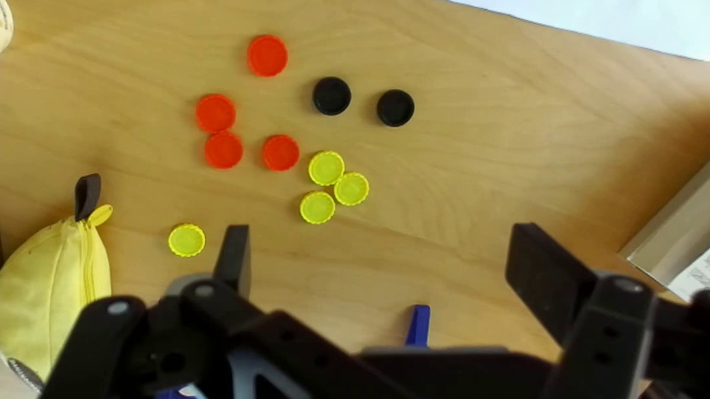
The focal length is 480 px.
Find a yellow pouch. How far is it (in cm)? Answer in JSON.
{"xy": [53, 278], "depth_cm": 39.3}
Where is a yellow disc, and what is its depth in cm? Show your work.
Location: (328, 163)
Edge pixels: (308, 168), (344, 168)
Size in pixels = 344 - 308 = 36 px
Real size ≈ 3.1 cm
Depth = focal length × real size / size in pixels = 480 × 3.1 / 36 = 41.3 cm
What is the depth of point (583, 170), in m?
0.458
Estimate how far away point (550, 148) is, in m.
0.444
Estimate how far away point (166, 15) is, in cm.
35.6
